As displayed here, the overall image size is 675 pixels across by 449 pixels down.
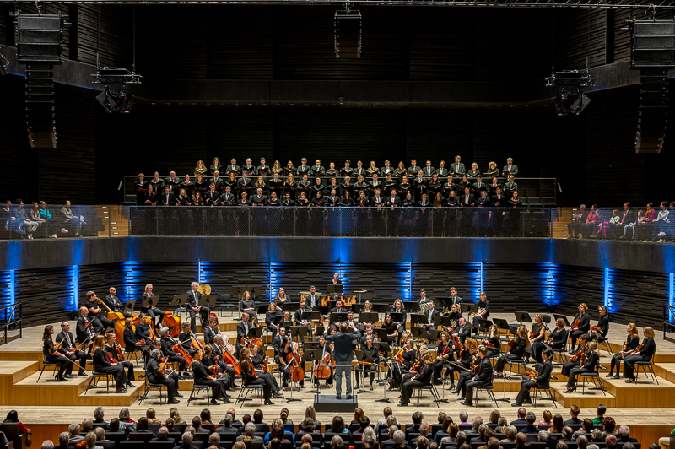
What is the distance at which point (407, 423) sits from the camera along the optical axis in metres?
13.0

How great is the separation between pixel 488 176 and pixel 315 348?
10719 millimetres

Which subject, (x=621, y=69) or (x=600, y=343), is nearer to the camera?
(x=600, y=343)

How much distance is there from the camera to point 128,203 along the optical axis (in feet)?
77.2

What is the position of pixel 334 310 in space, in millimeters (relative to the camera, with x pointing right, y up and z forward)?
(-81, -2357, 18250)

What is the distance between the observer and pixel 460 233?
865 inches

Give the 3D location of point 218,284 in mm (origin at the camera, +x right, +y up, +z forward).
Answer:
(-4033, -2052, 22562)

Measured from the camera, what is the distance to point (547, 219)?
22.2 metres

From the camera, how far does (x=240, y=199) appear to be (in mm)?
22547

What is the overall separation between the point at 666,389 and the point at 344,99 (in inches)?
619

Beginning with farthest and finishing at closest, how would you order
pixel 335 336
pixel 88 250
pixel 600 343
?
pixel 88 250 > pixel 600 343 > pixel 335 336

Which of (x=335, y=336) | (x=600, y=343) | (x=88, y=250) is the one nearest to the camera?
(x=335, y=336)

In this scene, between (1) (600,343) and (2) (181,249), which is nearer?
(1) (600,343)

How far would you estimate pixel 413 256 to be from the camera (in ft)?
72.5

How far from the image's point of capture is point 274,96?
1011 inches

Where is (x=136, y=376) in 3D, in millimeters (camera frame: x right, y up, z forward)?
(-4795, -3629, 15805)

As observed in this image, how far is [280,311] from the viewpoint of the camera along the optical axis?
18.6 meters

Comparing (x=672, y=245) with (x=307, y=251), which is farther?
(x=307, y=251)

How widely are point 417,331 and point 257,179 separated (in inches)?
355

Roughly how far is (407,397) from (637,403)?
4977 millimetres

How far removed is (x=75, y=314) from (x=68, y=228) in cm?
280

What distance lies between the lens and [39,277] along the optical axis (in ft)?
65.2

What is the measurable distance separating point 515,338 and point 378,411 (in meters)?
4.49
